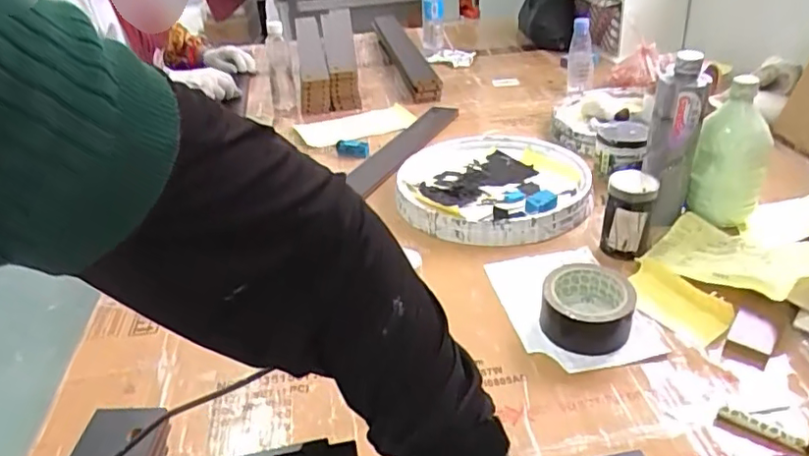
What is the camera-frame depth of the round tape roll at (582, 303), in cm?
65.0
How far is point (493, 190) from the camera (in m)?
0.85
